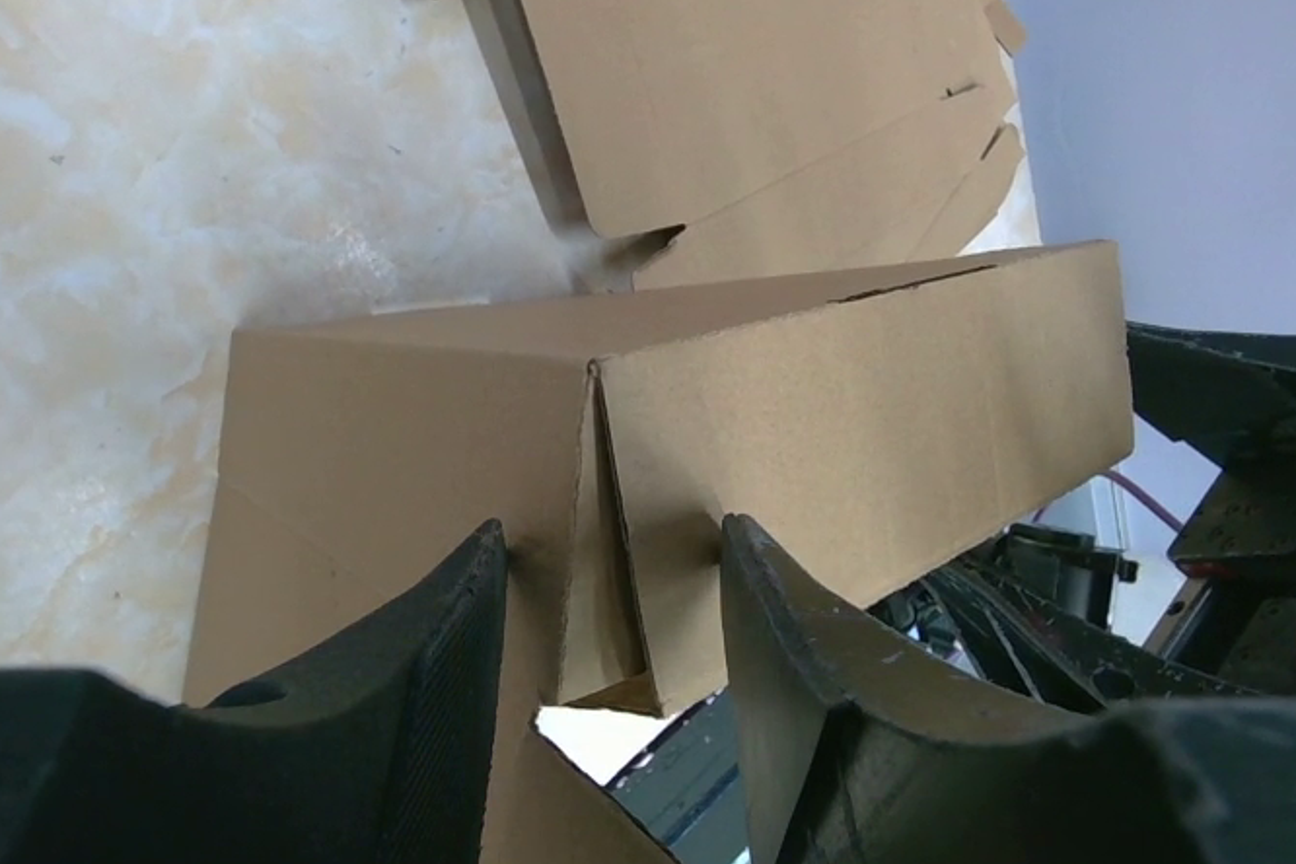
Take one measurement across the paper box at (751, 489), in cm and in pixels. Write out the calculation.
Physical span: about 31.0 cm
Edge pixels: (209, 545), (1125, 452)
Span in pixels = sqrt((1125 - 209)^2 + (545 - 452)^2) = 921 px
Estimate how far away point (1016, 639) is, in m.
0.237
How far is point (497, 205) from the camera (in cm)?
40.7
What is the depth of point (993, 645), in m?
0.251
